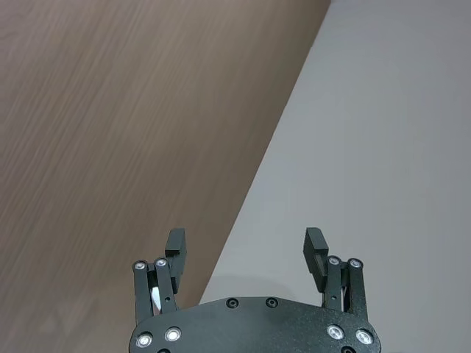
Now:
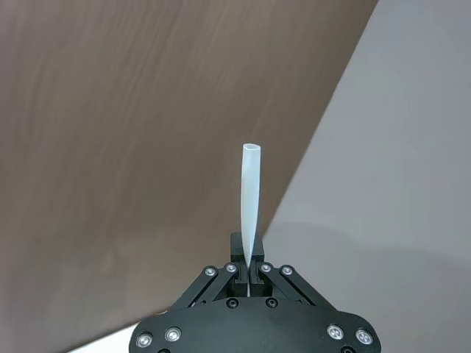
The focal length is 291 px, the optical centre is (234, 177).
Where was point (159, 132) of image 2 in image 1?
[79, 195]
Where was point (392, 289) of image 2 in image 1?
hidden
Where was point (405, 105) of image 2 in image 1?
[325, 164]
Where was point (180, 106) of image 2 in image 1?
[103, 170]
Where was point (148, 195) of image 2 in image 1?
[66, 260]
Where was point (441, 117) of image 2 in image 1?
[354, 175]
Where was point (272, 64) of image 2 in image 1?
[200, 129]
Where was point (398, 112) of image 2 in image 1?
[320, 170]
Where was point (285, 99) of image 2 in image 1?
[216, 159]
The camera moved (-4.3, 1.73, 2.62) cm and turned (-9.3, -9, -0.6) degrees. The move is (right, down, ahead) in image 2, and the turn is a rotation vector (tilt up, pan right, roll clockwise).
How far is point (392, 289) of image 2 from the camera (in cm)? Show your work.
Match in image 1: hidden, so can't triangulate
Estimated depth ≈ 61.9 cm
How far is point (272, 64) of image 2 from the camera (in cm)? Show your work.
Match in image 1: (200, 129)
Lens distortion: small
Corrected for the turn = (200, 129) rotated by (9.3, 9, 0.6) degrees = (246, 79)
Disparity in x = 246 − 272 = -26 px
Pixels from centre = 246 − 234 = 12 px
Depth = (focal length × move right − pixels from centre × move ahead) / disparity = (291 × (-4.3) − 12 × 2.62) / (-26) = (-1251.3 − 31.44) / (-26) = -1282.74 / (-26) = 49.3 cm
